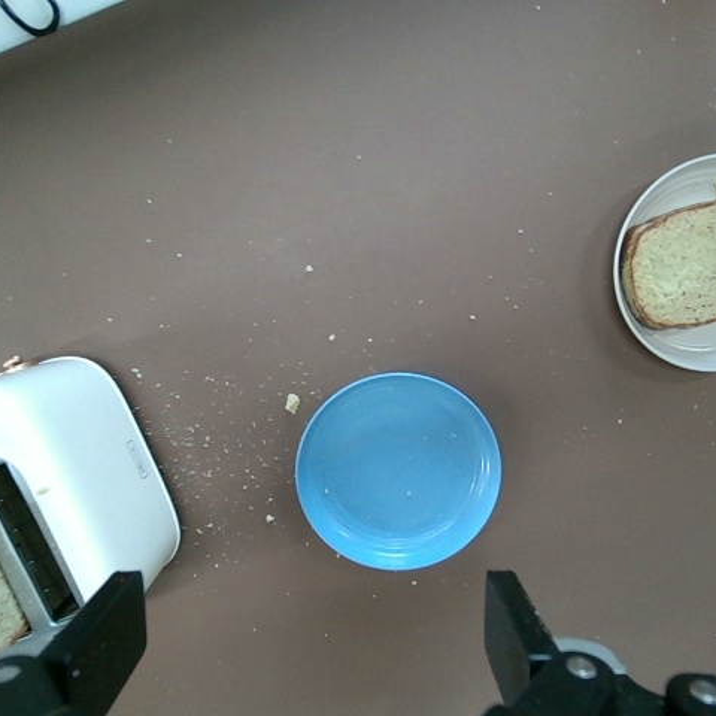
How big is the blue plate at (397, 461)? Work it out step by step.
True span ≈ 19.6 cm
Edges: (296, 471), (500, 471)
Span in the image = 500 − 296 = 204 px
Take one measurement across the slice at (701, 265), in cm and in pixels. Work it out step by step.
True span ≈ 10.7 cm
Edges: (688, 207), (715, 320)
Span in the image = √((715 − 688)² + (320 − 207)²) = 116 px
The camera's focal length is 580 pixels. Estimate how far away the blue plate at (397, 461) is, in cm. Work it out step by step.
Depth = focal length × true span / span in the image = 580 × 19.6 / 204 = 55.7 cm
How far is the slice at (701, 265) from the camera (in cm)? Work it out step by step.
Depth = focal length × true span / span in the image = 580 × 10.7 / 116 = 53.5 cm
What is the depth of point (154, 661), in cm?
60.9
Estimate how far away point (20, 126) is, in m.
0.533
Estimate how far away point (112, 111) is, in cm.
53.1
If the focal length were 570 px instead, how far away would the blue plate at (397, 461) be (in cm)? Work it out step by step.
Depth = focal length × true span / span in the image = 570 × 19.6 / 204 = 54.8 cm
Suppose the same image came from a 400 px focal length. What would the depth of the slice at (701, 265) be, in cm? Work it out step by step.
Depth = focal length × true span / span in the image = 400 × 10.7 / 116 = 36.9 cm
